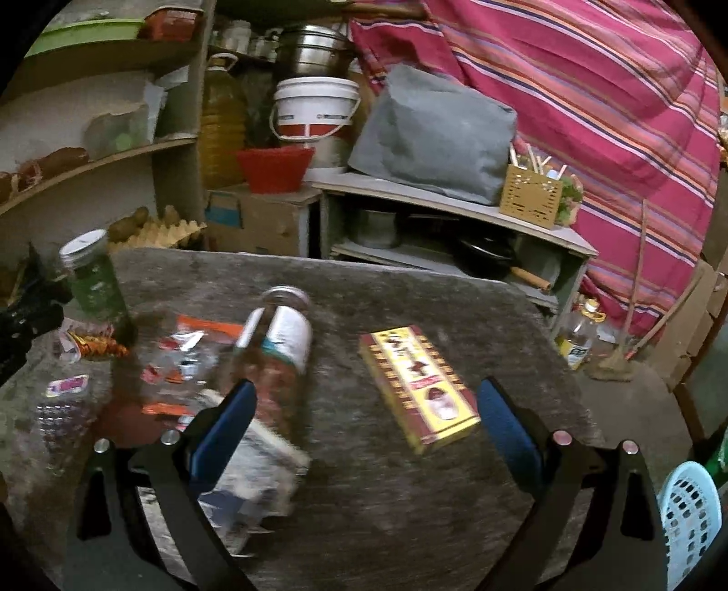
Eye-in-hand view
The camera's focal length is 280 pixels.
nearer to lens (the yellow box near <419, 389> / point <331, 463>)	Point <331, 463>
the brown jar near <278, 359> z-depth	18.7 centimetres
straight-line distance point <241, 361> to the yellow box near <419, 389>	13.4 centimetres
